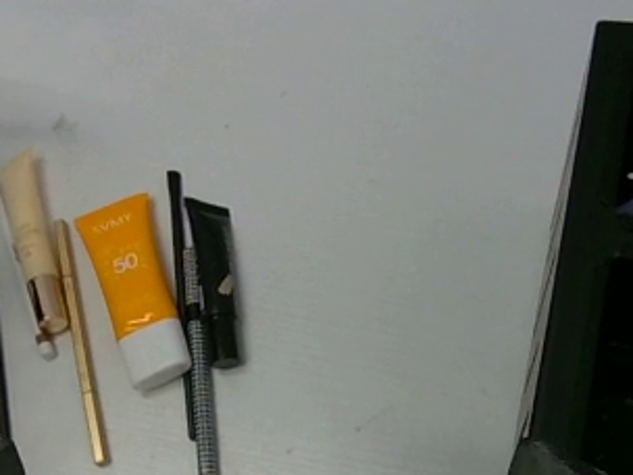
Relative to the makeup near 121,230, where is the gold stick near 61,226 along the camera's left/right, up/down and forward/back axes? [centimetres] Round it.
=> left by 4, up by 1, forward by 2
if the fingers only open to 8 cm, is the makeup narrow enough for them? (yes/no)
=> Yes
